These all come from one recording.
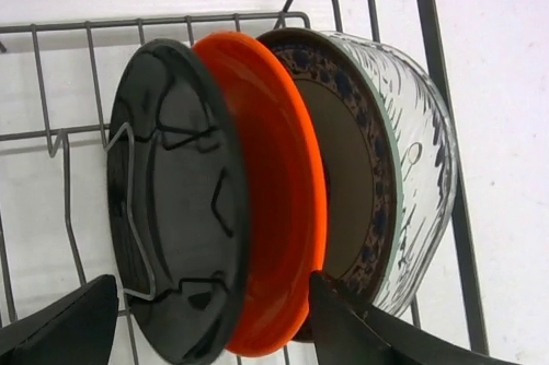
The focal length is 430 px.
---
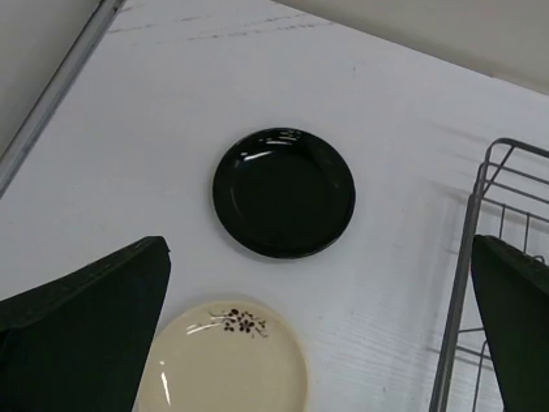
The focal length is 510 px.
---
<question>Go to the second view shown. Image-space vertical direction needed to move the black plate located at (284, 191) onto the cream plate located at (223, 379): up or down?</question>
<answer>down</answer>
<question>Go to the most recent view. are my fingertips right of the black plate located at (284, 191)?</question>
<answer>Yes</answer>
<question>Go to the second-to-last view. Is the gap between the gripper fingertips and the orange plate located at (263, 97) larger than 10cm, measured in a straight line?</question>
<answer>No</answer>
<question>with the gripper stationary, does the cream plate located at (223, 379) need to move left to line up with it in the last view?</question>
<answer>No</answer>
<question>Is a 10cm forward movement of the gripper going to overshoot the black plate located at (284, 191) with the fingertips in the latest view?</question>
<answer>No</answer>
